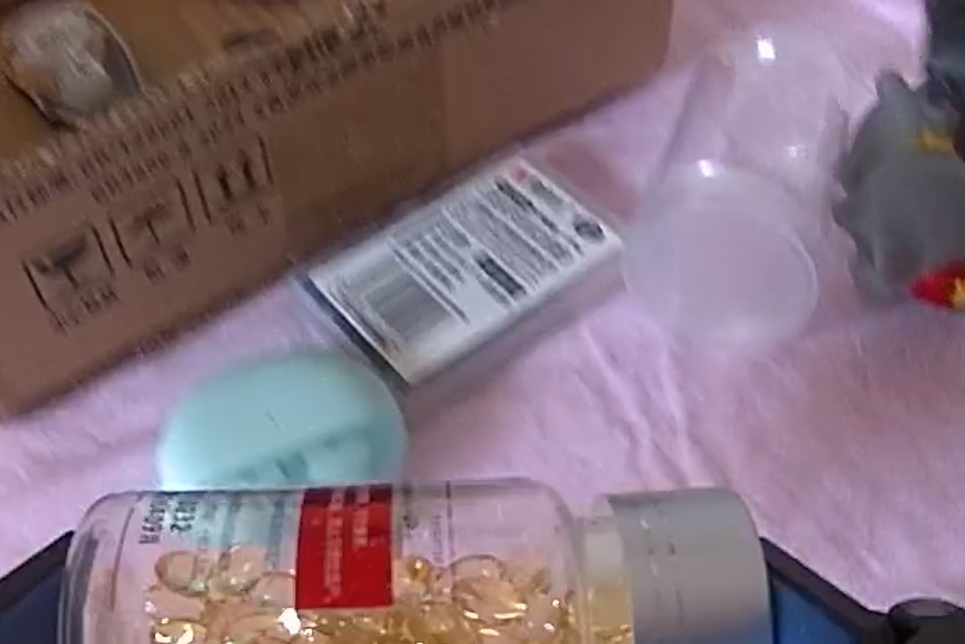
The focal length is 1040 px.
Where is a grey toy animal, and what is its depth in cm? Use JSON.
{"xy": [918, 215], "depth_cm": 25.0}
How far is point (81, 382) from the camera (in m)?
0.27
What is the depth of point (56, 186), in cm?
22.6
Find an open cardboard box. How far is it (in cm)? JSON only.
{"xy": [294, 146], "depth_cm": 26.6}
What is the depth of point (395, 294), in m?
0.28
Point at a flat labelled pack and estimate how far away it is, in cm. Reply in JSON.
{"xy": [466, 264], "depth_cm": 28.4}
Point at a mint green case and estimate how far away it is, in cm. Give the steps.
Position in the image: (279, 435)
Opposite edges: (164, 421), (401, 413)
Size in pixels = √((401 - 164)² + (421 - 413)²) = 237 px
Actual size ≈ 5.7 cm
Depth = focal length · actual size / size in pixels = 1040 · 5.7 / 237 = 25.0 cm
